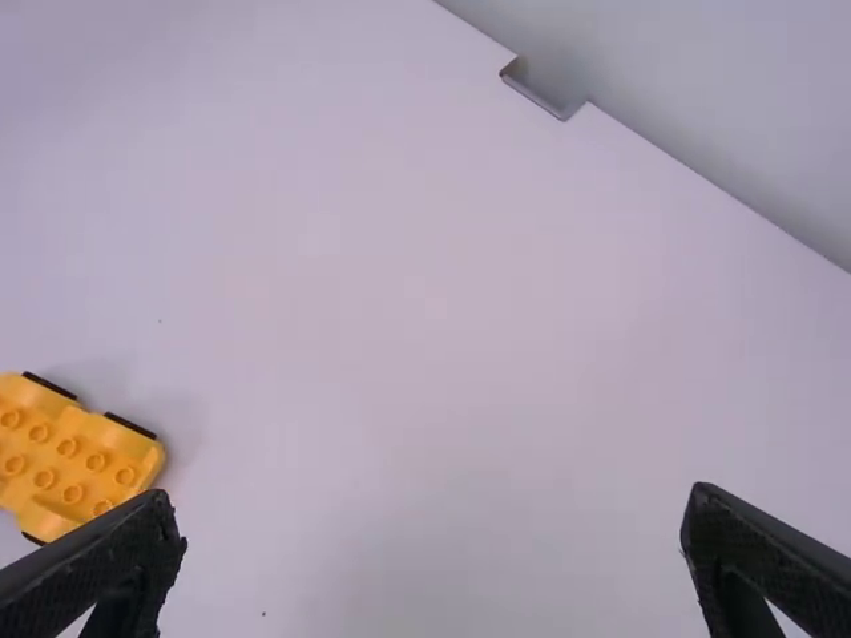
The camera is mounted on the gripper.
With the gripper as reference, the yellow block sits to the left.
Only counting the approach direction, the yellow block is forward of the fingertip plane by 12 cm.
